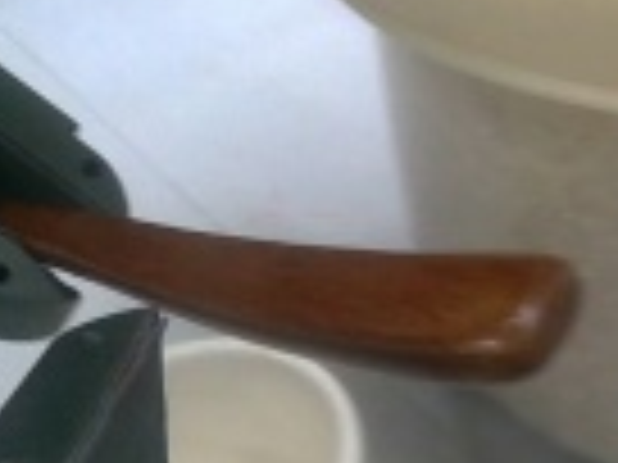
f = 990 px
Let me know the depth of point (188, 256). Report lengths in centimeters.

Somewhere near 12.3 cm.

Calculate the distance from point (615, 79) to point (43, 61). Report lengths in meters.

Around 0.366 m.

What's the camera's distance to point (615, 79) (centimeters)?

About 14.1 cm from the camera.

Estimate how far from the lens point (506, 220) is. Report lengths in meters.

Its depth is about 0.191 m.

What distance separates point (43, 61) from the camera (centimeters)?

46.4 cm, roughly.

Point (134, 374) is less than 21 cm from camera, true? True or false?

true

